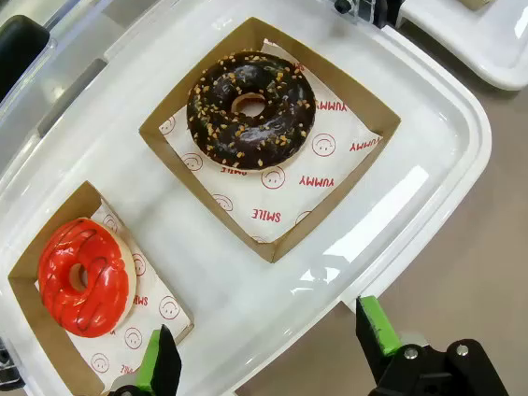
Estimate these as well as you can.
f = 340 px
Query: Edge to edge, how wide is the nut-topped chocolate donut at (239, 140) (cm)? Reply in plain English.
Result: Edge to edge, the nut-topped chocolate donut at (239, 140) spans 9.2 centimetres.
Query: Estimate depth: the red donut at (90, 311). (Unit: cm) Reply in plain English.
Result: The image puts the red donut at (90, 311) at a depth of 22.5 centimetres.
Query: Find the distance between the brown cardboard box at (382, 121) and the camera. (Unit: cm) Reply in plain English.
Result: The distance between the lens and the brown cardboard box at (382, 121) is 23.2 centimetres.
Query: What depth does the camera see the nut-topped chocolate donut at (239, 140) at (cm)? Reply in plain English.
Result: In this image, the depth of the nut-topped chocolate donut at (239, 140) is roughly 22.6 centimetres.
